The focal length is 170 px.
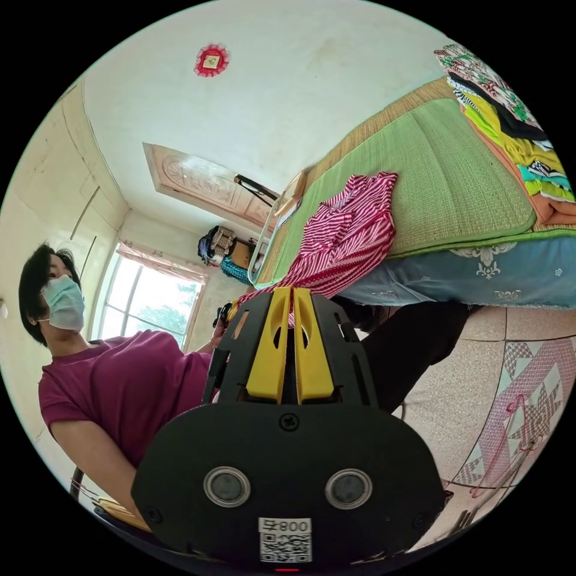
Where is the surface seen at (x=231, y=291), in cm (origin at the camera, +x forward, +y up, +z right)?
(355.7, 4.4, -131.9)

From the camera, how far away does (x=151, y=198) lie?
198.4 centimetres

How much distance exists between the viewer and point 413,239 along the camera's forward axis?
31.6cm

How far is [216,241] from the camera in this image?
252.4 cm

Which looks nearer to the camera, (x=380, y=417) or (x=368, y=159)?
(x=380, y=417)

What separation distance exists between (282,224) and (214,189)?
1.283 meters

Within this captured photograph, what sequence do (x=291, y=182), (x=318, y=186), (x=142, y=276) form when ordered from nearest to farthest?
(x=318, y=186), (x=291, y=182), (x=142, y=276)

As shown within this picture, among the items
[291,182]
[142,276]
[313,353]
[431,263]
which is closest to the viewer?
[313,353]

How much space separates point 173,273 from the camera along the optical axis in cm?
290.1

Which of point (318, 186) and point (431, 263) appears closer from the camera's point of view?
point (431, 263)

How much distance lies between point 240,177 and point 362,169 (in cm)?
130.5

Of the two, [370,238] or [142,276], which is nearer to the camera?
[370,238]

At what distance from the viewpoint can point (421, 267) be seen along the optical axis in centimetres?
29.6

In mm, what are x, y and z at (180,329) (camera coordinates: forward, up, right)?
(3113, -778, -2382)

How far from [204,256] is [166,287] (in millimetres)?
1263

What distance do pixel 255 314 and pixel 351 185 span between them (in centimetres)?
71.2

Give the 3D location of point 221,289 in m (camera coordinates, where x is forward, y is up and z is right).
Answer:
(3.449, 0.082, -1.516)

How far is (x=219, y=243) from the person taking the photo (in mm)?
2587

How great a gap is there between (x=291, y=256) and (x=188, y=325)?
322.6cm

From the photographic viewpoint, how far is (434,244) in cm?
26.6

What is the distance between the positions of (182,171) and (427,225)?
2.431 m

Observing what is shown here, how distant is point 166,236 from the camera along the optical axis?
9.005ft

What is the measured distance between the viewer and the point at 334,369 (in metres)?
0.067
